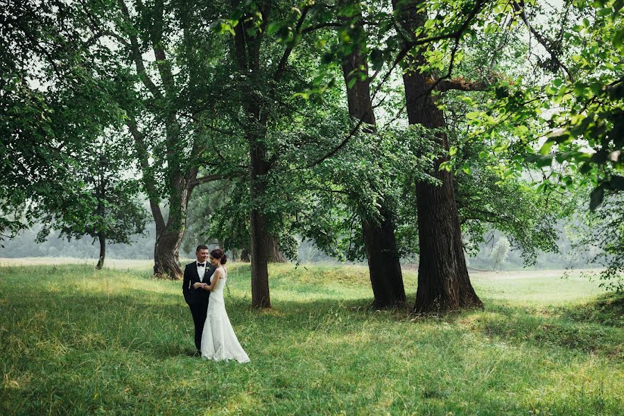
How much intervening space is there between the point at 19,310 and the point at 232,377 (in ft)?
21.2

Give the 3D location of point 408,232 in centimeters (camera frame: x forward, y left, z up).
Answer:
(1744, -341, -87)

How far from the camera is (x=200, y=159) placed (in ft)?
41.6

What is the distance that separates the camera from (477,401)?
5891mm

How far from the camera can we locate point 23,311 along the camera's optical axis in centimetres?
1027

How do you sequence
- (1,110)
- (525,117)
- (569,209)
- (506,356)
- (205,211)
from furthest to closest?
1. (205,211)
2. (569,209)
3. (1,110)
4. (506,356)
5. (525,117)

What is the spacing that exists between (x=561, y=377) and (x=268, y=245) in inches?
980

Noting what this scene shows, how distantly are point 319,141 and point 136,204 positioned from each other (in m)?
17.4

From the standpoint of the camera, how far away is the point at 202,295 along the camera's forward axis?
27.3 feet

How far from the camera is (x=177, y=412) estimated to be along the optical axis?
17.1 feet

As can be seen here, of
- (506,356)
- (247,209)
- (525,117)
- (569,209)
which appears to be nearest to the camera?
(525,117)

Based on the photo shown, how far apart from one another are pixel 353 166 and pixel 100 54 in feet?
23.1

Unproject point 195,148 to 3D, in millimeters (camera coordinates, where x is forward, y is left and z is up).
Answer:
(12469, 2964, 1504)

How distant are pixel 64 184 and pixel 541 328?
1096cm

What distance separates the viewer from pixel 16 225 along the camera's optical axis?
37.9ft

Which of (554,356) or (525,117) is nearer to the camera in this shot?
(525,117)

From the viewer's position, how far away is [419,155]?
46.1ft

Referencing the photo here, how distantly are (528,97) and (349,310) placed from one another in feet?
31.8

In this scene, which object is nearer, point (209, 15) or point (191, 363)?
point (191, 363)

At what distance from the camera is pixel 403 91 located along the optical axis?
1872 centimetres

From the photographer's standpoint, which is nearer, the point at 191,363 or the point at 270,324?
the point at 191,363

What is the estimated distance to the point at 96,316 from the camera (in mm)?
9969

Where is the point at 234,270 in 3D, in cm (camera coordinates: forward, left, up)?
(2841, 447, -363)
